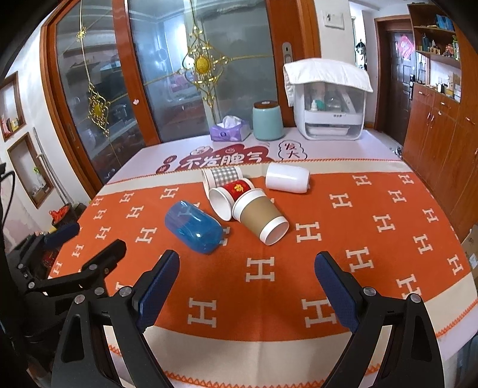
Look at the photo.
Q: Not the length, the width: how wide is the blue cup near (188, 223)?
(1) 3.4 cm
(2) 6.9 cm
A: (2)
Q: Along the viewing direction, how far away is the blue cup near (188, 223)?
(1) 32.1 cm
(2) 15.4 cm
A: (1)
